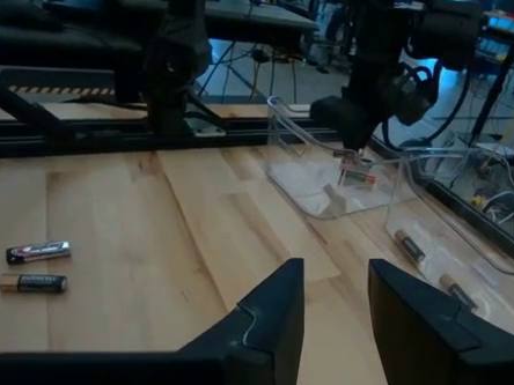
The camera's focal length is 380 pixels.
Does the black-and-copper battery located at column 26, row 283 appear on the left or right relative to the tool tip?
Hmm, left.
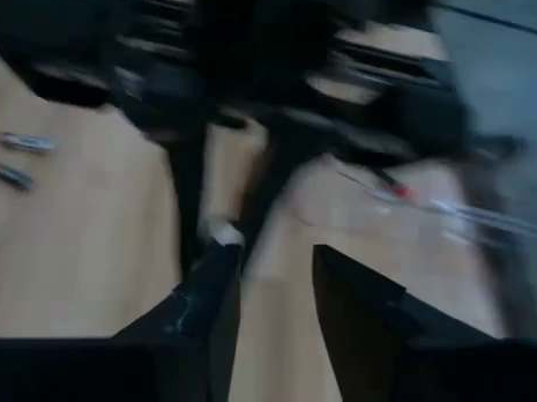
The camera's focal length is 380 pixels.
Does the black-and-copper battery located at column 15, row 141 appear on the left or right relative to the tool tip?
Hmm, left.
